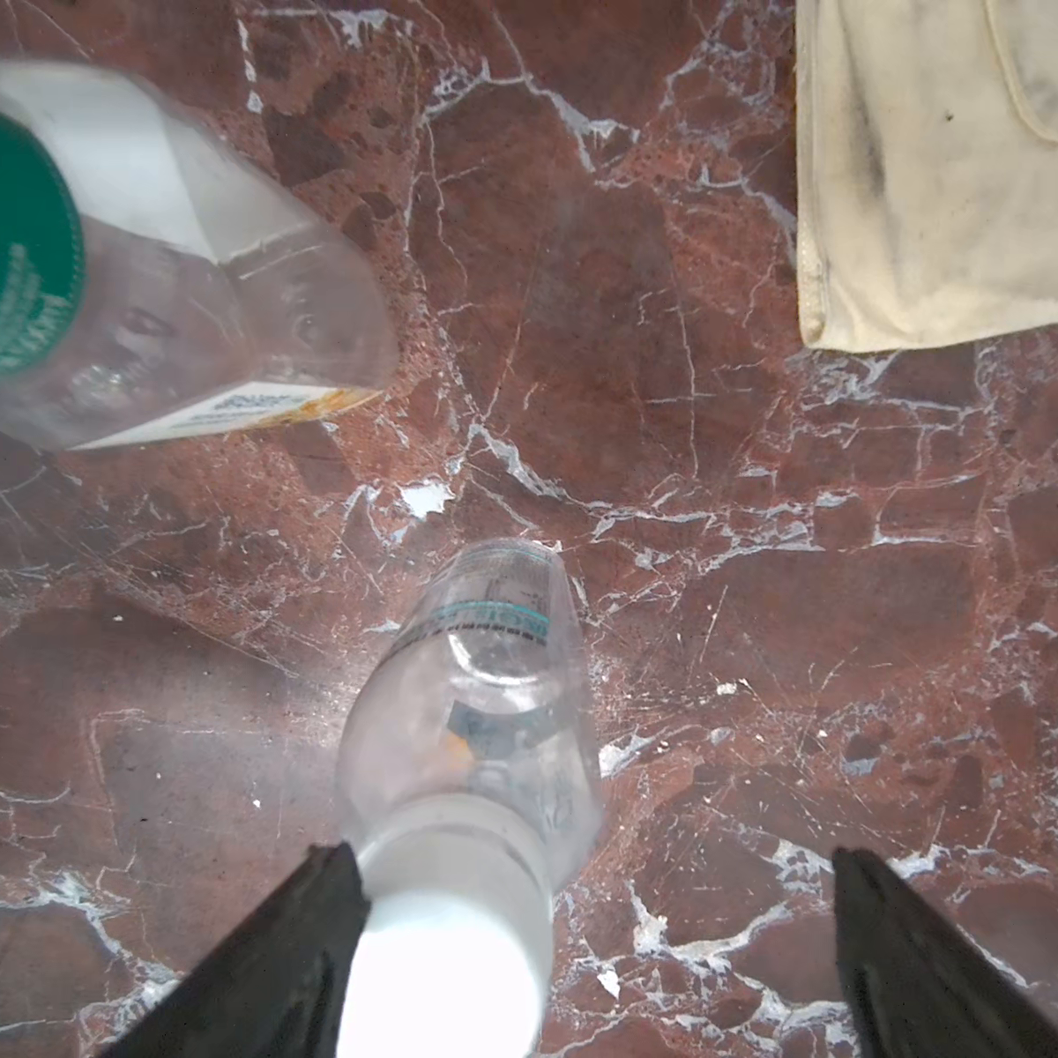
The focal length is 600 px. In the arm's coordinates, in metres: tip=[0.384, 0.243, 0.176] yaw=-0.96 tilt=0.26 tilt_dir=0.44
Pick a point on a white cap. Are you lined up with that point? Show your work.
White cap: at (447, 986)
Going straight down, the gripper lands at: (576, 574)
Offset right in the picture ~ -0.023 m
Offset up in the picture ~ -0.018 m
Picture right, in the arm's axes = (cos(yaw), sin(yaw)) = (cos(-0.96), sin(-0.96)) = (0.574, -0.819)
Picture up, in the arm's axes = (-sin(yaw), cos(yaw)) = (0.819, 0.574)
Move = offset right * picture right + offset up * picture up = -0.023 * (0.574, -0.819) + (-0.018) * (0.819, 0.574) = (-0.028, 0.009) m
Target = tip + move = (0.384, 0.243) + (-0.028, 0.009) = (0.356, 0.252) m
Length of the move = sqrt((-0.028)**2 + 0.009**2) = 0.029 m
Lined up (within 0.02 m)? 0.029 >= 0.02, so no
